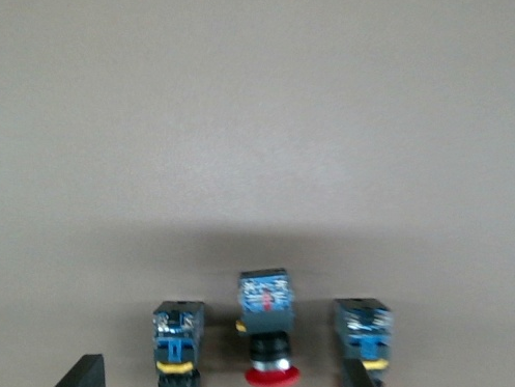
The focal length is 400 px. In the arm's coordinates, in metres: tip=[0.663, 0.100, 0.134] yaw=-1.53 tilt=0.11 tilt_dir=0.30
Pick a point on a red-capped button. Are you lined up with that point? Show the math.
Red-capped button: pixel (267, 334)
Going straight down, the gripper lands at: (239, 308)
Gap right in the image ≈ 0.019 m
Gap up in the image ≈ -0.019 m
Image right, in the arm's axes = (cos(yaw), sin(yaw)) = (cos(-1.53), sin(-1.53)) = (0.041, -0.999)
Image up, in the arm's axes = (-sin(yaw), cos(yaw)) = (0.999, 0.041)
Move = gap right × image right + gap up × image up = 0.019 × (0.041, -0.999) + (-0.019) × (0.999, 0.041) = (-0.018, -0.020) m
New position = tip + move = (0.663, 0.100) + (-0.018, -0.020) = (0.645, 0.080) m
Length of the move = √((-0.018)² + (-0.020)²) = 0.027 m
Lined up (within 0.02 m)? 0.027 ≥ 0.02, so no
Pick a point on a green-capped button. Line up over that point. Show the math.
Green-capped button: pixel (177, 362)
Going straight down, the gripper lands at: (239, 308)
Gap right in the image ≈ -0.040 m
Gap up in the image ≈ -0.034 m
Image right, in the arm's axes = (cos(yaw), sin(yaw)) = (cos(-1.53), sin(-1.53)) = (0.041, -0.999)
Image up, in the arm's axes = (-sin(yaw), cos(yaw)) = (0.999, 0.041)
Move = gap right × image right + gap up × image up = -0.040 × (0.041, -0.999) + (-0.034) × (0.999, 0.041) = (-0.036, 0.039) m
New position = tip + move = (0.663, 0.100) + (-0.036, 0.039) = (0.627, 0.139) m
Length of the move = √((-0.036)² + 0.039²) = 0.053 m
Lined up to begin with (within 0.02 m)? 0.053 ≥ 0.02, so no
